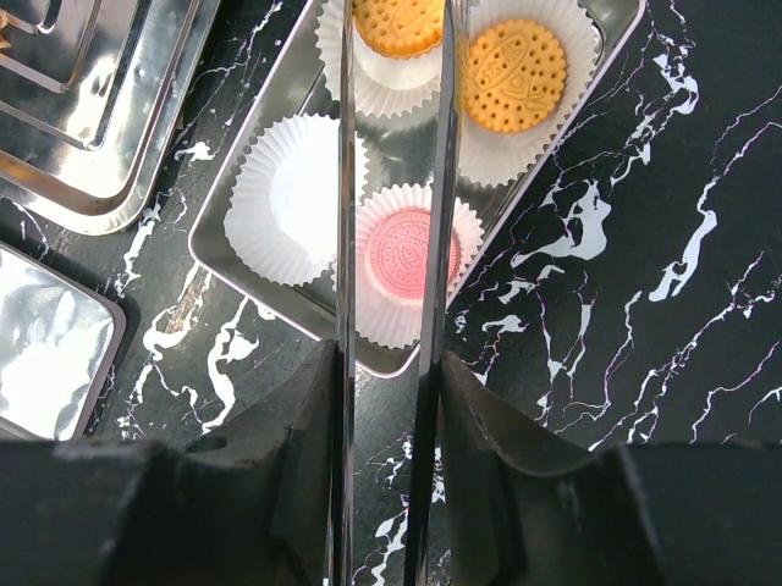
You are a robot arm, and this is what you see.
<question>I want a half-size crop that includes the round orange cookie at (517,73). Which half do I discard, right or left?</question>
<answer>left</answer>
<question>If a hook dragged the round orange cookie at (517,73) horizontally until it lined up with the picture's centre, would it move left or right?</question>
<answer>left</answer>
